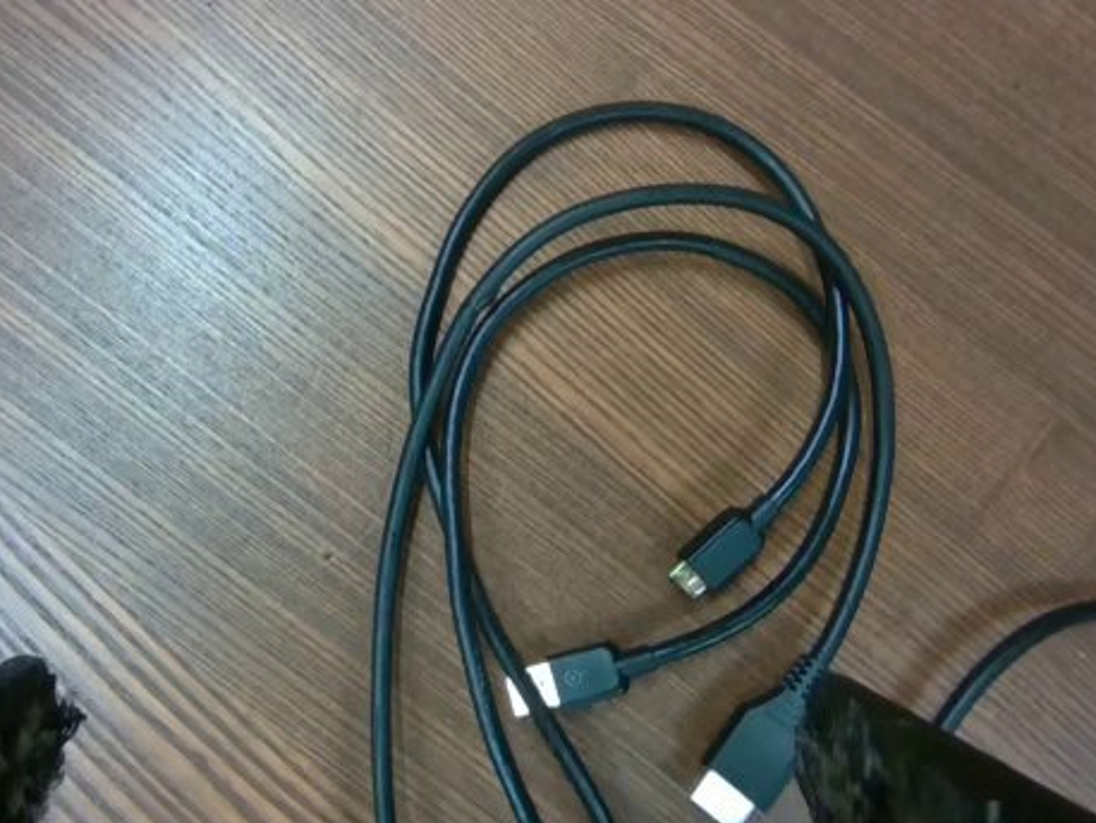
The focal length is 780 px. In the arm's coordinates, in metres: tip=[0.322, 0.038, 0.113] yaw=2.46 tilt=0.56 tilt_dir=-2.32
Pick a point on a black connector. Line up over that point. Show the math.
Black connector: at (716, 553)
Going straight down, the gripper lands at: (415, 598)
Gap right in the picture ≈ 0.083 m
Gap up in the picture ≈ 0.013 m
Picture right, in the arm's axes = (cos(yaw), sin(yaw)) = (cos(2.46), sin(2.46)) = (-0.777, 0.630)
Picture up, in the arm's axes = (-sin(yaw), cos(yaw)) = (-0.630, -0.777)
Move = gap right × picture right + gap up × picture up = 0.083 × (-0.777, 0.630) + 0.013 × (-0.630, -0.777) = (-0.073, 0.042) m
New position = tip + move = (0.322, 0.038) + (-0.073, 0.042) = (0.249, 0.080) m
Distance to move = √((-0.073)² + 0.042²) = 0.084 m
Lined up before moving (within 0.02 m)? 0.084 ≥ 0.02, so no
